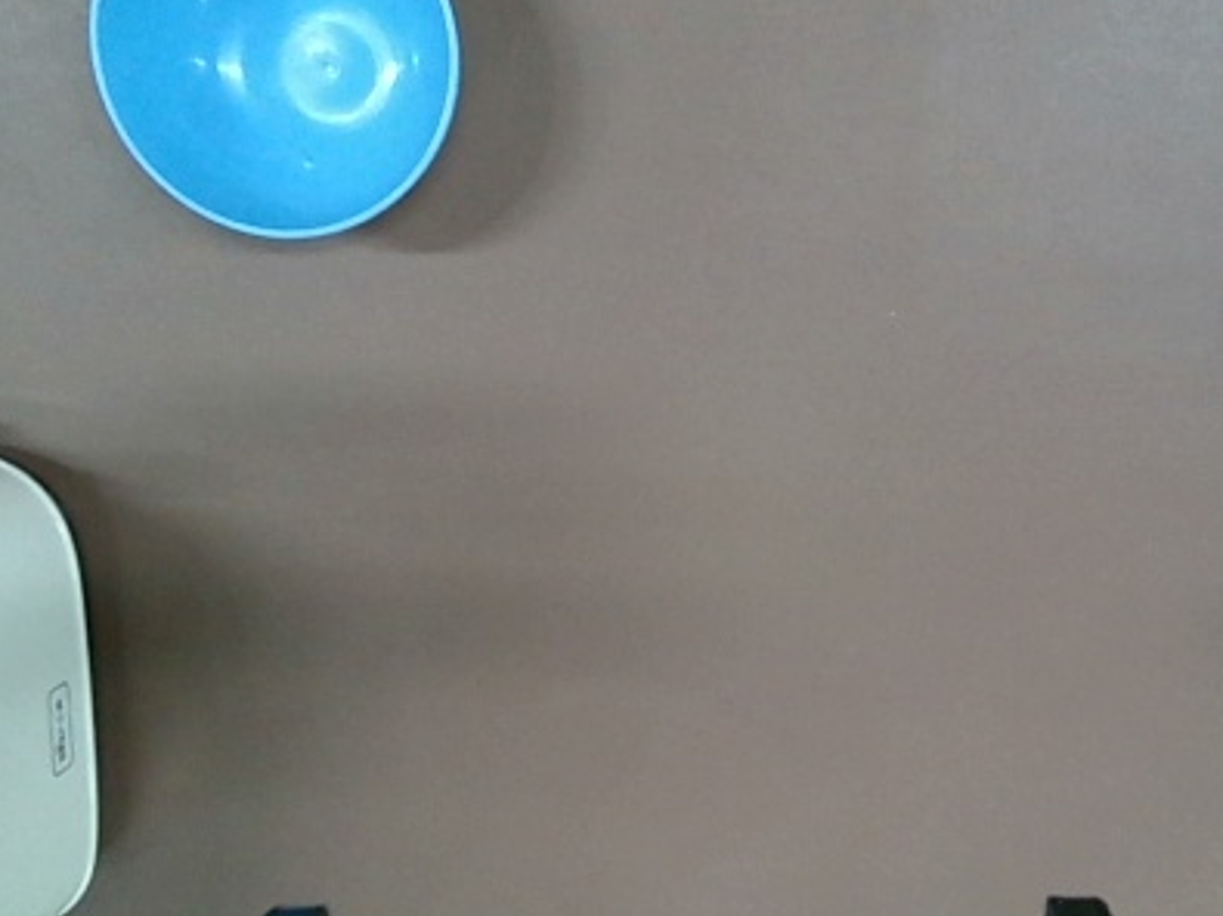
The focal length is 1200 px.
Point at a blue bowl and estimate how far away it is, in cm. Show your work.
Location: (270, 26)
Endpoints: (91, 46), (456, 46)
Apparent span = 456 - 91 = 365 px
True span ≈ 13.0 cm
Depth = focal length * true span / apparent span = 1200 * 13.0 / 365 = 42.7 cm
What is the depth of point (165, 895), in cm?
57.3
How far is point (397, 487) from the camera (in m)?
0.525
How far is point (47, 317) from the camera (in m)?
0.508
